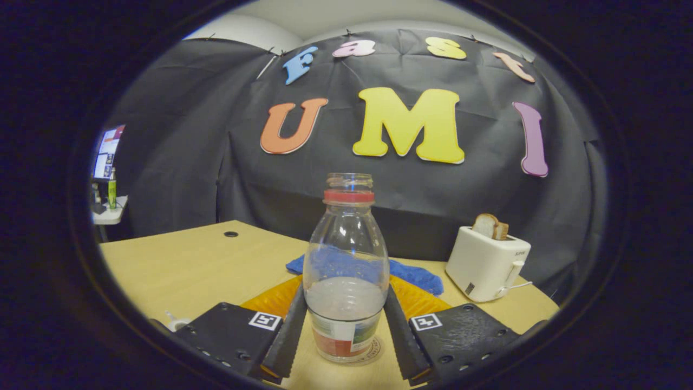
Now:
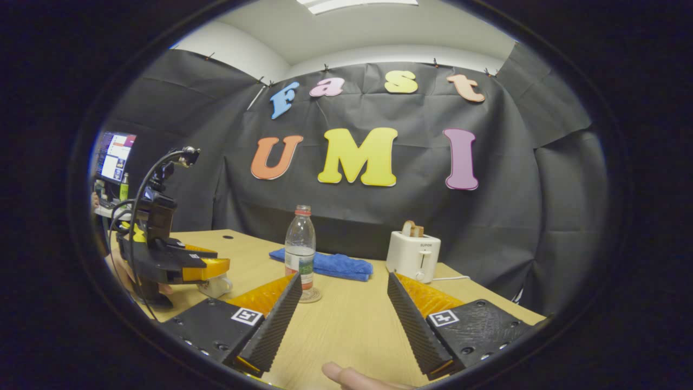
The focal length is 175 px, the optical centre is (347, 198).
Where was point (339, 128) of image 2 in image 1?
[379, 87]
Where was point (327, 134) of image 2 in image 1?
[362, 94]
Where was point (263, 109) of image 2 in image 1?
[275, 76]
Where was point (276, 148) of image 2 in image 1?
[293, 115]
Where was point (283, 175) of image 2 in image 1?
[303, 147]
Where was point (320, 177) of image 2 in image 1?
[357, 149]
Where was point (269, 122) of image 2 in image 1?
[283, 88]
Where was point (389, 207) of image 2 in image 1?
[454, 193]
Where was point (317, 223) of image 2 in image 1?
hidden
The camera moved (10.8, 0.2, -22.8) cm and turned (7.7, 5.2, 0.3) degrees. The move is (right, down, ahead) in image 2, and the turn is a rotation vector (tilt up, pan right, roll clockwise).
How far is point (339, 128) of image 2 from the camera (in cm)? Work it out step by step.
In image 1: (379, 87)
Lens distortion: too large to triangulate
Estimated depth ≈ 83.3 cm
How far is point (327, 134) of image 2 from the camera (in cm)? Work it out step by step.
In image 1: (362, 94)
Lens distortion: too large to triangulate
Estimated depth ≈ 85.2 cm
